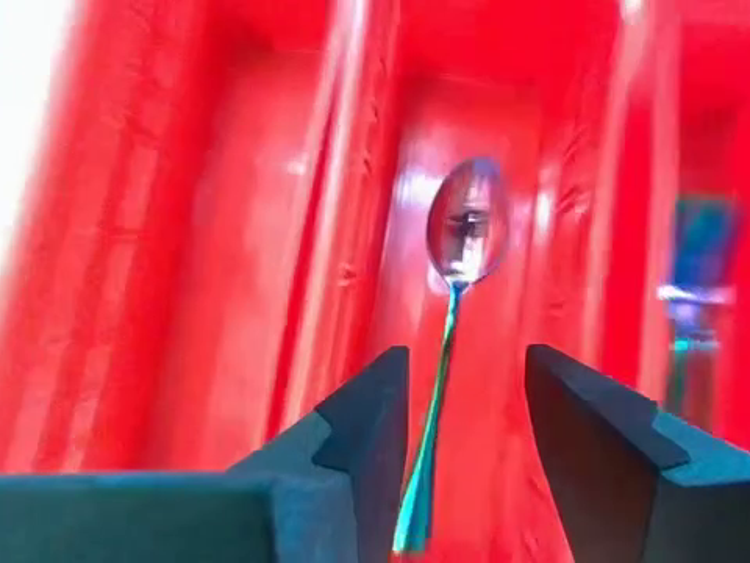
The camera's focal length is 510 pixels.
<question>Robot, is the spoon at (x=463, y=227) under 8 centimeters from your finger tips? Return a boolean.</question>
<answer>false</answer>
